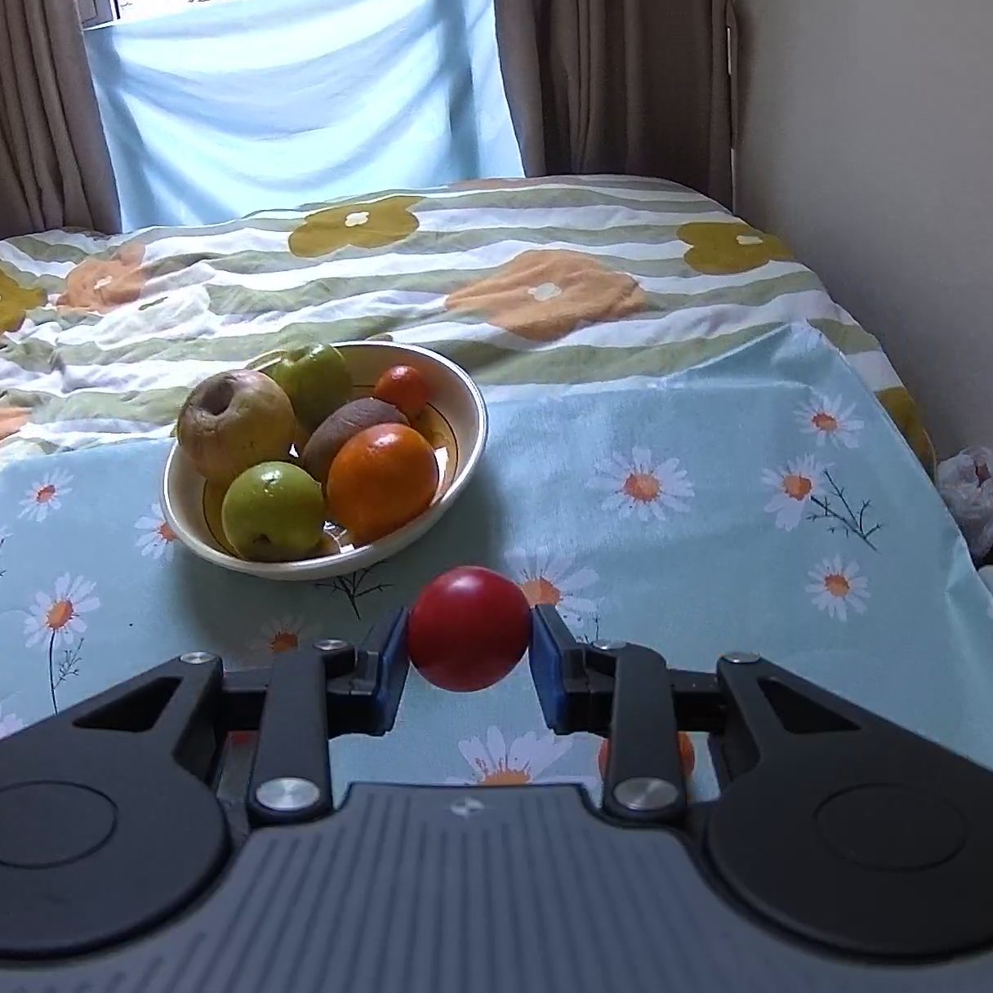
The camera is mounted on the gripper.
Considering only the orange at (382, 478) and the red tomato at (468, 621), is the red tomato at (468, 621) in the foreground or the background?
the foreground
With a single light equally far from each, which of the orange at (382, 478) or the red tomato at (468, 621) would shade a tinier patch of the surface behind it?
the red tomato
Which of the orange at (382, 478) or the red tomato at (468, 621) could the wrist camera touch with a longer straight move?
the orange
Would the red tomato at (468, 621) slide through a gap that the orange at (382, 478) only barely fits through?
yes
